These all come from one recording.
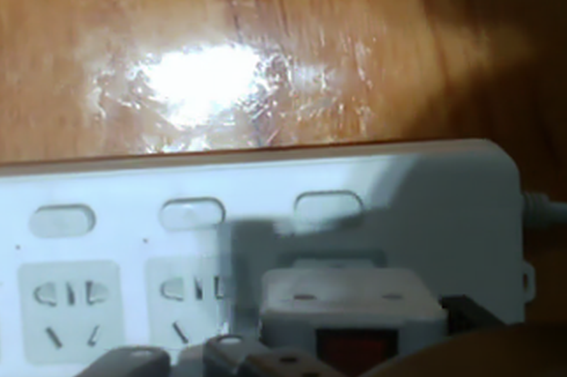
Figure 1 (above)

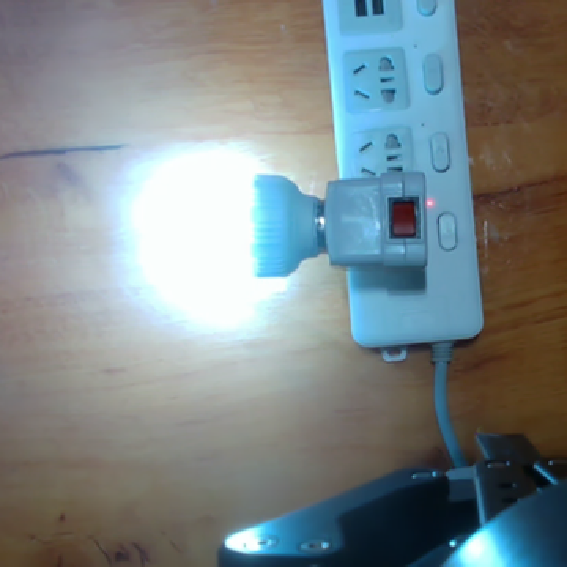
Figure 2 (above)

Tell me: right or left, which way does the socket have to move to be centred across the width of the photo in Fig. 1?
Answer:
Right.
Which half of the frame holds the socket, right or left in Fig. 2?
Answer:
Right.
